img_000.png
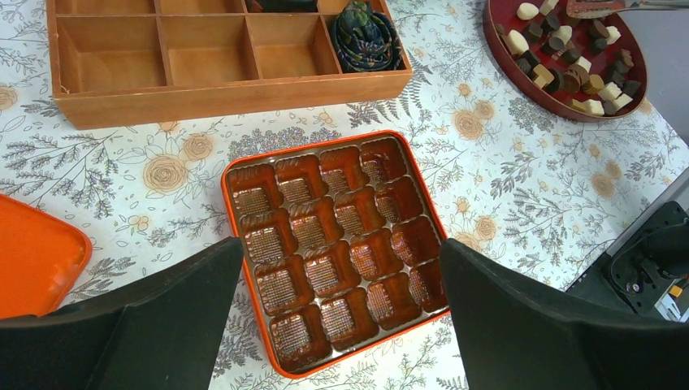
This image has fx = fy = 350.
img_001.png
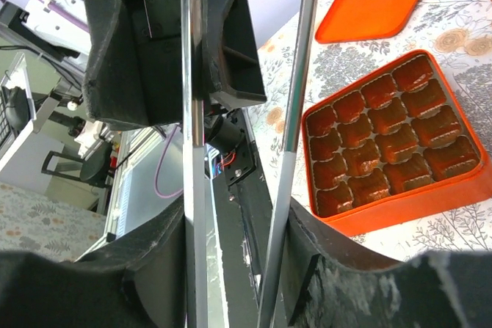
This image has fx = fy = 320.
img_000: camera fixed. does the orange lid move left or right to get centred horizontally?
right

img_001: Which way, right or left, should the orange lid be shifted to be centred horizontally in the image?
left

